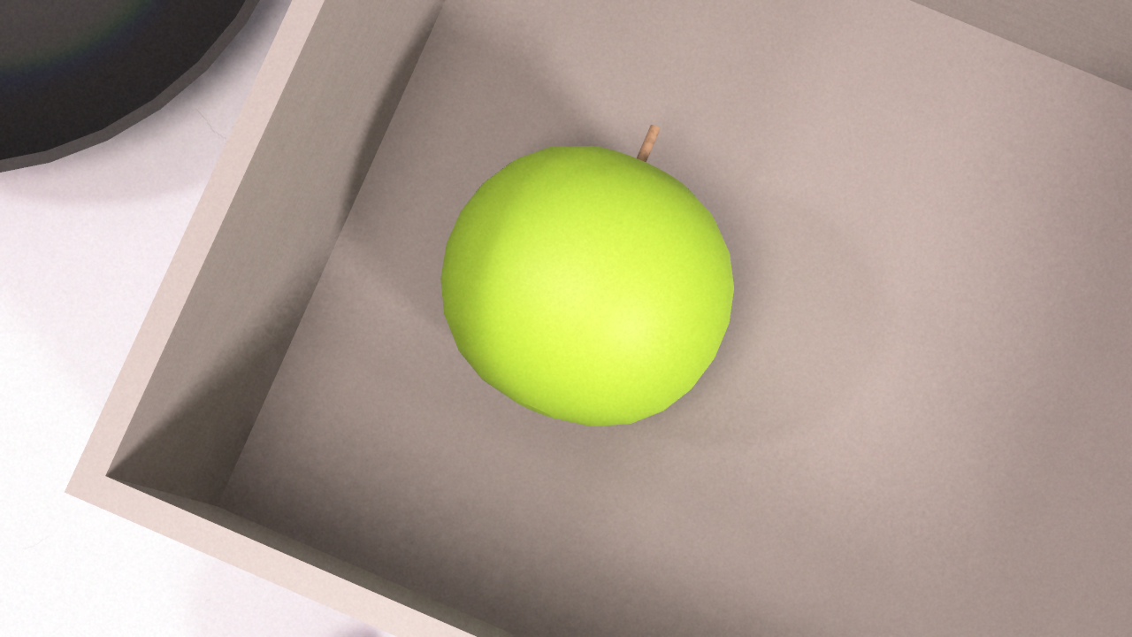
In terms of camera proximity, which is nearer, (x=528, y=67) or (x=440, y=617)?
(x=440, y=617)

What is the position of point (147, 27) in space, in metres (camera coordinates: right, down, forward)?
(-0.106, -0.074, 0.479)

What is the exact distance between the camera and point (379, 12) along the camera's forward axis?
41.7cm

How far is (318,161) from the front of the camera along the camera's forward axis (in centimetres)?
41.9

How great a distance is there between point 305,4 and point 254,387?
0.389ft

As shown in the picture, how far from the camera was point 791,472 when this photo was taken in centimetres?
46.9

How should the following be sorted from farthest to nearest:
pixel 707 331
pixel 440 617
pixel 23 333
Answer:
pixel 23 333, pixel 707 331, pixel 440 617

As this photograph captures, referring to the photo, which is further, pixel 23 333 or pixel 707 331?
pixel 23 333

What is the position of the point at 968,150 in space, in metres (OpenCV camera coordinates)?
(0.103, -0.043, 0.481)

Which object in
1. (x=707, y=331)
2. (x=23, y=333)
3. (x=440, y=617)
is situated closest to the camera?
(x=440, y=617)

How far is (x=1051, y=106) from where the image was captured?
1.585ft

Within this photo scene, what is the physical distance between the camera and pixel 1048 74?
19.07 inches

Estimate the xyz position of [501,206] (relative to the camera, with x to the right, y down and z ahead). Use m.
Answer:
(-0.014, -0.025, 0.419)

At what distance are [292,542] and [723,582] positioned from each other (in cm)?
10.7

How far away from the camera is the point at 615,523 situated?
0.47 meters

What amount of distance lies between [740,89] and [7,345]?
0.20 metres

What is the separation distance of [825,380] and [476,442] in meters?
0.09

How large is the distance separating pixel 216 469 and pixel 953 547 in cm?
18.1

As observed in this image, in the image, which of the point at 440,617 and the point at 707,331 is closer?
the point at 440,617

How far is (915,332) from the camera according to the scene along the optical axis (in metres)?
0.47

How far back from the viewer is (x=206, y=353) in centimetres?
39.0

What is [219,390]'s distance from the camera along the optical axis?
0.42 metres

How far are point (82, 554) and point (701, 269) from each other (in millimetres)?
173
